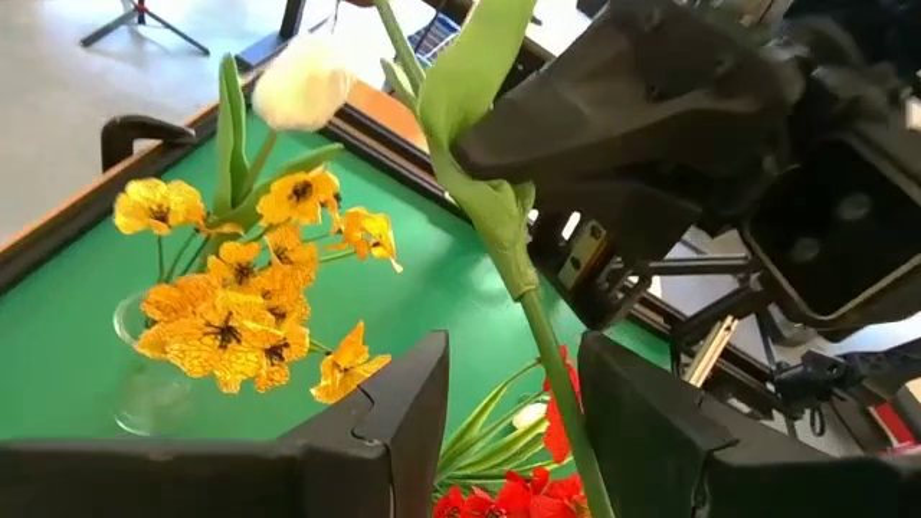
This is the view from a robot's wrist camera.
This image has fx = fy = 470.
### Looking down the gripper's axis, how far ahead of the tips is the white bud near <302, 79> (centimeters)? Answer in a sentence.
The gripper's remaining advance to be level with the white bud near <302, 79> is 10.4 centimeters.

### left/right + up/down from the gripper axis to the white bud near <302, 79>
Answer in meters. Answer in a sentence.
To line the gripper up with the white bud near <302, 79> in its own frame, it should move 0.076 meters to the left and 0.061 meters up.

